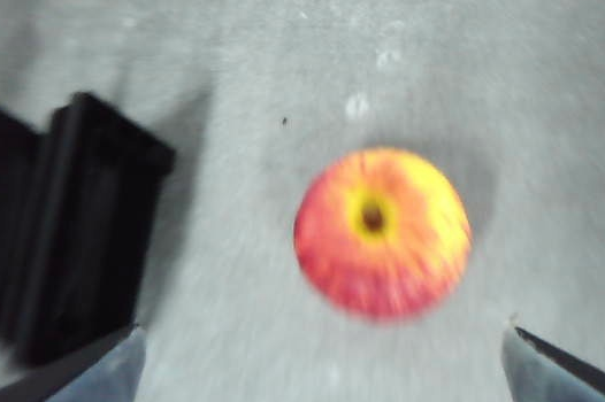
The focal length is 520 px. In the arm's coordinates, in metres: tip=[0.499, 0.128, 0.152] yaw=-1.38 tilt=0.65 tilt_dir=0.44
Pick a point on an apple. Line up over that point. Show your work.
Apple: at (381, 233)
Where the gripper would land: (375, 354)
Gap right in the picture ~ 0.009 m
Gap up in the picture ~ 0.043 m
Picture right, in the arm's axes = (cos(yaw), sin(yaw)) = (cos(-1.38), sin(-1.38)) = (0.190, -0.982)
Picture up, in the arm's axes = (-sin(yaw), cos(yaw)) = (0.982, 0.190)
Move = gap right * picture right + gap up * picture up = 0.009 * (0.190, -0.982) + 0.043 * (0.982, 0.190) = (0.044, -0.001) m
Target = tip + move = (0.499, 0.128) + (0.044, -0.001) = (0.543, 0.127) m
Distance to move = sqrt(0.044**2 + (-0.001)**2) = 0.044 m
Lined up before moving (within 0.02 m)? 0.044 >= 0.02, so no
